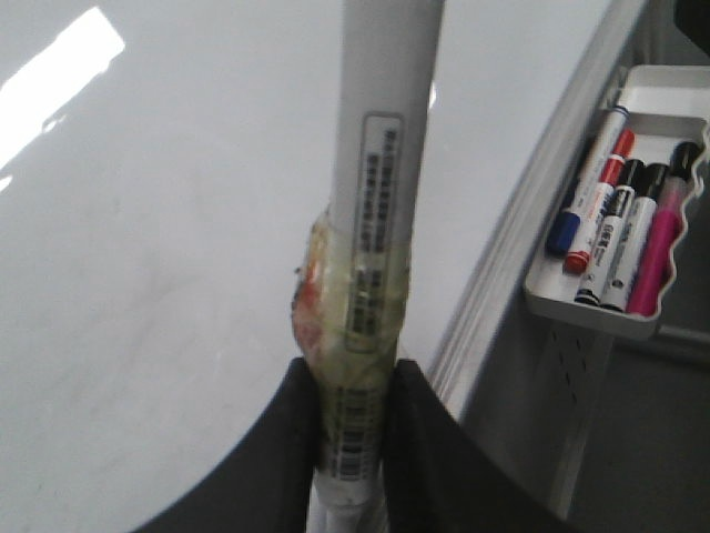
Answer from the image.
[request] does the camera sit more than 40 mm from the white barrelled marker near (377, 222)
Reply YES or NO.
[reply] YES
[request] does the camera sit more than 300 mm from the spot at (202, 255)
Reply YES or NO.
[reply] NO
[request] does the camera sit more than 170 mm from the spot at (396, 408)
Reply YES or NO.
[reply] NO
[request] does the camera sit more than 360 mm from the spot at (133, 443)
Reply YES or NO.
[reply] NO
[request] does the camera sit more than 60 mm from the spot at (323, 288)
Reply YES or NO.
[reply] YES
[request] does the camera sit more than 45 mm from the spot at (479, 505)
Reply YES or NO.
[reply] YES
